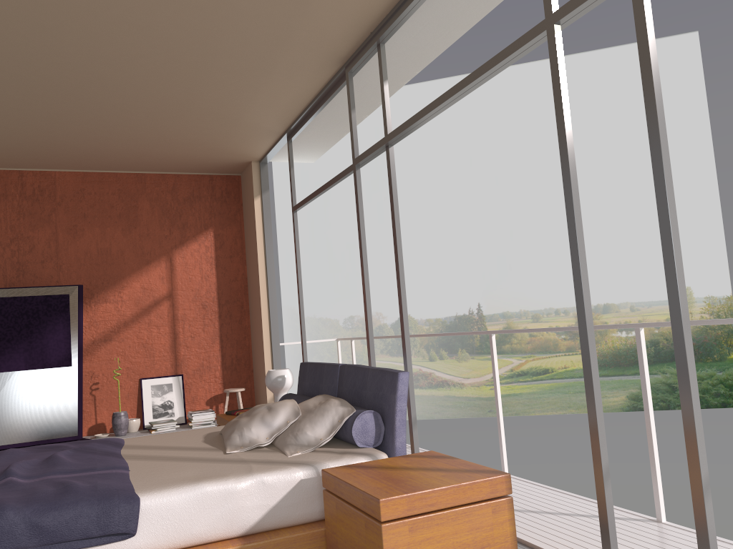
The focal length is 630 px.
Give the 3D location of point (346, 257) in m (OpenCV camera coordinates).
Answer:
(-0.76, -0.65, 24.67)

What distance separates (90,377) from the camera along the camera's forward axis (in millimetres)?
6815

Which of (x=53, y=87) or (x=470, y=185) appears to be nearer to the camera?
(x=53, y=87)

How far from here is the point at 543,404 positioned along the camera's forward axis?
22292 mm

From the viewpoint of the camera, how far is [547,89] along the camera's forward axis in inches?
902

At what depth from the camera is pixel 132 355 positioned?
7.00 meters

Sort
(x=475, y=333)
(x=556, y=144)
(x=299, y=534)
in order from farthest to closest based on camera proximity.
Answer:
(x=556, y=144), (x=475, y=333), (x=299, y=534)

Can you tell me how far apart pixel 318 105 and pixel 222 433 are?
296cm

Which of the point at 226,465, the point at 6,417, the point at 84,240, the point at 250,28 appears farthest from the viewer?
the point at 84,240

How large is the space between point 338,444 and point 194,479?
0.83m

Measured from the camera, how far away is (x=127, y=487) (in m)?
2.72

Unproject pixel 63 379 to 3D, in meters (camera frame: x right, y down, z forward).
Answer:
(-3.01, 1.04, 6.31)

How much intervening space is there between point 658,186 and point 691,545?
1.72m

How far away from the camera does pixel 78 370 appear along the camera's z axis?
251 inches

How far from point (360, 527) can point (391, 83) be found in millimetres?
3805

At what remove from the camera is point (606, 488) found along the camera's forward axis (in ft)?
8.20

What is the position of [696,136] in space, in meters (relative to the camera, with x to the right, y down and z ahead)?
(11.13, -4.68, 21.43)

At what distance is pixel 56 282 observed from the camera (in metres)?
6.78

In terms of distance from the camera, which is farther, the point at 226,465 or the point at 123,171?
the point at 123,171

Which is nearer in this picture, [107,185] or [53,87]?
[53,87]

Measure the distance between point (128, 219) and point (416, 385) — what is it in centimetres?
1772

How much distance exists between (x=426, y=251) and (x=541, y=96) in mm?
6951

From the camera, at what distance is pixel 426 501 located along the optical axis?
2.31 m
